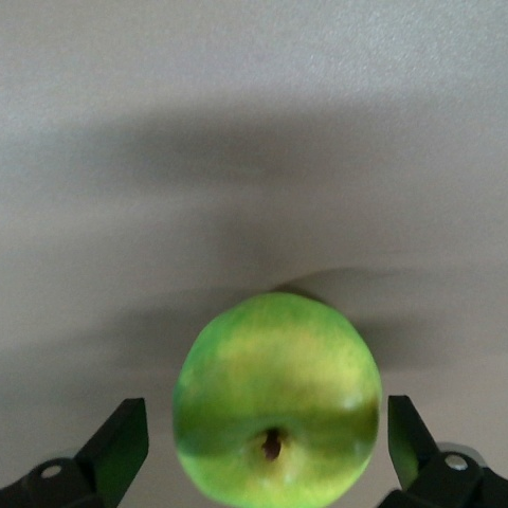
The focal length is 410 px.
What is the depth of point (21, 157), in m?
0.171
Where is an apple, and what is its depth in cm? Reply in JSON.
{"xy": [276, 397], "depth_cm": 13.7}
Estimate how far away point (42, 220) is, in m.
0.181
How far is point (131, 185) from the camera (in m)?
0.173
